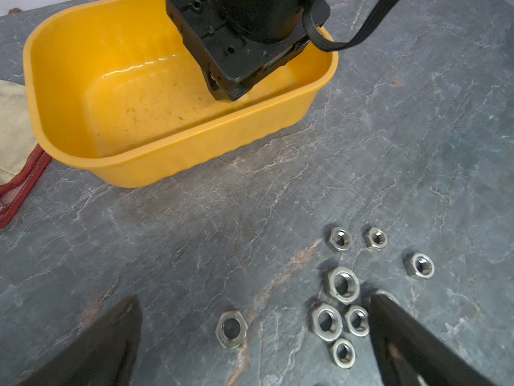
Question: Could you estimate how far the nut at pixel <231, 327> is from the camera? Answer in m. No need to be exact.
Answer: about 0.17 m

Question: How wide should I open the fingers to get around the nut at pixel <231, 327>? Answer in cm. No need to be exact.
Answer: about 2 cm

